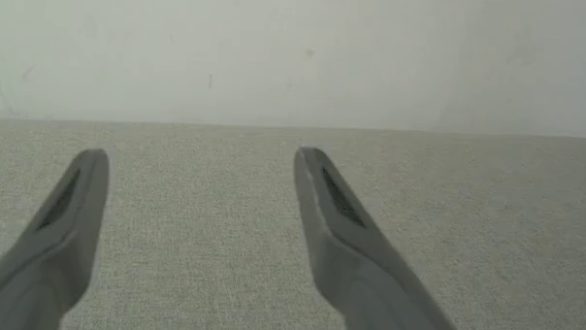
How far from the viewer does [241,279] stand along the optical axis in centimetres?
29.2

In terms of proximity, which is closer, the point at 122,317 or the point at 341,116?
the point at 122,317

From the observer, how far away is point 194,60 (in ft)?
1.944

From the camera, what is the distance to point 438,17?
646 millimetres

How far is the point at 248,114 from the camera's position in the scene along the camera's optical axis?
65.6 centimetres

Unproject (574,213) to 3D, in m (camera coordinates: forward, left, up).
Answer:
(0.442, -0.232, -0.038)

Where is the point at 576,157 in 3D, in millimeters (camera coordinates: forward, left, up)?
(577, -309, 10)

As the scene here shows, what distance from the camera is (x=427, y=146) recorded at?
1.693ft

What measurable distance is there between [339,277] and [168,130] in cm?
38.7

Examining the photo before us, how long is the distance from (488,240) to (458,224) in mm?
22

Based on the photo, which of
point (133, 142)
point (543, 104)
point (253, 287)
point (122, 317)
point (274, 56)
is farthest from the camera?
point (543, 104)

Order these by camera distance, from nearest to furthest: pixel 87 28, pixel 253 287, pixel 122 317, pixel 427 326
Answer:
pixel 427 326 → pixel 122 317 → pixel 253 287 → pixel 87 28

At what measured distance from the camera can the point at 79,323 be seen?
0.793 feet

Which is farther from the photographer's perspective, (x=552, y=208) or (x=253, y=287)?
(x=552, y=208)

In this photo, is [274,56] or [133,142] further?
[274,56]

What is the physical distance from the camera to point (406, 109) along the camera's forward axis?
71.7 cm

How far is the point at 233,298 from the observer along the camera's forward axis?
0.911 ft

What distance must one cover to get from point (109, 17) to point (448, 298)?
17.93 inches

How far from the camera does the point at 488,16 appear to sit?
0.664 meters

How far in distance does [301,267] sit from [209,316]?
70mm

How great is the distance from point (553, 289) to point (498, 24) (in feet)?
1.457

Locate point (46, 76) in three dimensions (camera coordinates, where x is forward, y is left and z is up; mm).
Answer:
(554, 307, 107)

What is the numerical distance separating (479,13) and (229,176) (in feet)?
1.501
